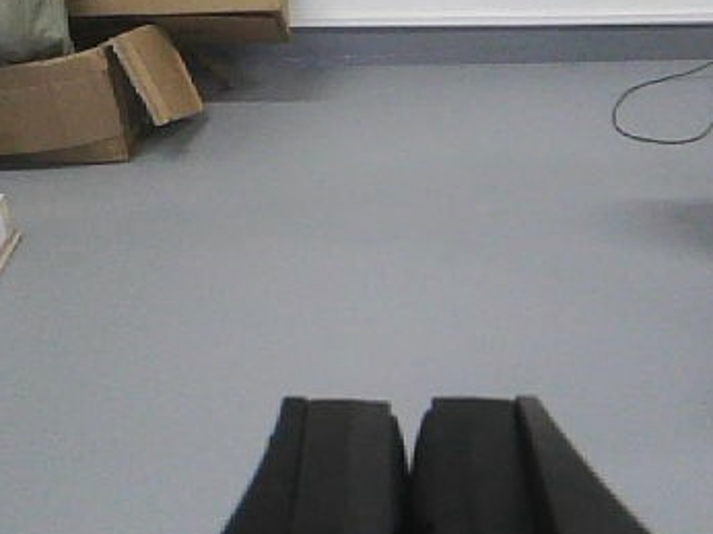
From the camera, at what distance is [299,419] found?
0.381ft

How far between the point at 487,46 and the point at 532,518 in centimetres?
261.0

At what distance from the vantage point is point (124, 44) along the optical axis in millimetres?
2139

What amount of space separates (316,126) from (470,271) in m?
0.70

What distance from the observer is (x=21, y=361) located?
163.9cm

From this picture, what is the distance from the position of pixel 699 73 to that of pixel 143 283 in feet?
5.04

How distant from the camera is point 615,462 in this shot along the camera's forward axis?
54.87 inches

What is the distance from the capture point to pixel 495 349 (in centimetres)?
161.8

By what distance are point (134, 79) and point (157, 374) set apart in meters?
0.78

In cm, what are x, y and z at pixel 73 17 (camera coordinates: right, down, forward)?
(-62.8, -55.6, 227.5)

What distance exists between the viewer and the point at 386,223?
1963 mm

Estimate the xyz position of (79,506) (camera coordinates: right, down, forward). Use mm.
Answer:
(-358, 308, 1371)

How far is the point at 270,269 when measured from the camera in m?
1.84

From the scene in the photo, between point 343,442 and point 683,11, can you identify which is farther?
point 683,11

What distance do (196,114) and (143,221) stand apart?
0.41 m

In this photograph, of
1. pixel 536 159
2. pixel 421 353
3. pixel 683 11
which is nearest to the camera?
pixel 421 353

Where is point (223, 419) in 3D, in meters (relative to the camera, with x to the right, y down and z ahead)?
(-0.191, 0.219, 1.503)

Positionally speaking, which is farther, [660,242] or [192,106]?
[192,106]

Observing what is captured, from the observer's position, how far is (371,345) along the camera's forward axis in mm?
1634

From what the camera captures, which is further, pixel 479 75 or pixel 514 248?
pixel 479 75

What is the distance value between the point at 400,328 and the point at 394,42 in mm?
1174

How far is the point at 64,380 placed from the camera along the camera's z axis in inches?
62.79

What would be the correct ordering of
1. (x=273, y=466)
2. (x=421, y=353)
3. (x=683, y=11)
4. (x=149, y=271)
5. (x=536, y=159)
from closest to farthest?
(x=273, y=466) < (x=421, y=353) < (x=149, y=271) < (x=536, y=159) < (x=683, y=11)
